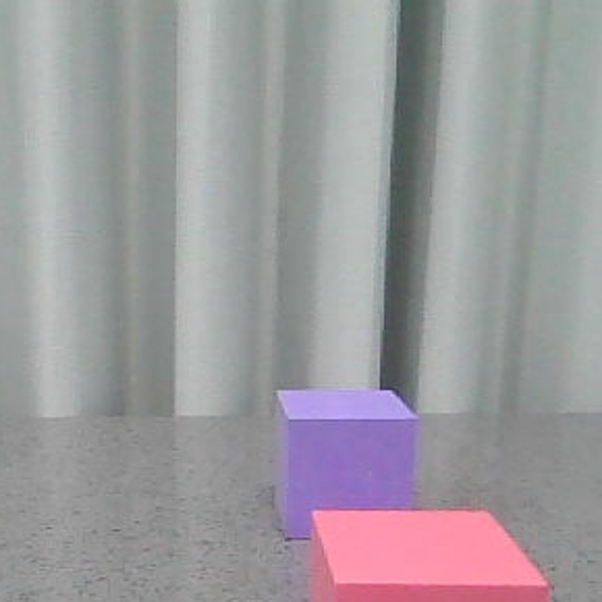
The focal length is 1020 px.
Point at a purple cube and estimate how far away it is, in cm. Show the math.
Pixel: (345, 439)
Endpoints: (279, 463), (414, 463)
Apparent size = 414 - 279 = 135 px
True size ~ 6.3 cm
Distance from the camera = focal length * true size / apparent size = 1020 * 6.3 / 135 = 47.6 cm
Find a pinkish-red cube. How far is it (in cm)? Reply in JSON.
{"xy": [428, 600], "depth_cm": 28.7}
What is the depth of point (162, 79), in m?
0.68
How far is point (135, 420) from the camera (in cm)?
71.3
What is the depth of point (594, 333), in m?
0.74
